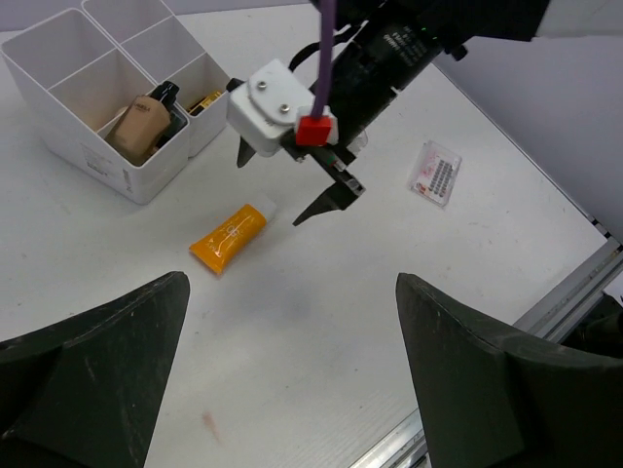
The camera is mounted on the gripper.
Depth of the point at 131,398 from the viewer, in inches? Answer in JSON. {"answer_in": 4.1}
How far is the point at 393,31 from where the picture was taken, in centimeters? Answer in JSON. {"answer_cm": 26.2}
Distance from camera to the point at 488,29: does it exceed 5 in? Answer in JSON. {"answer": true}
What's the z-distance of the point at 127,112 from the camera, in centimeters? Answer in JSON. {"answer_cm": 39.4}
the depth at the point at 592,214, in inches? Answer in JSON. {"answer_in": 27.8}
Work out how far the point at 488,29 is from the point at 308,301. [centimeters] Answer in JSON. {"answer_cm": 31.2}
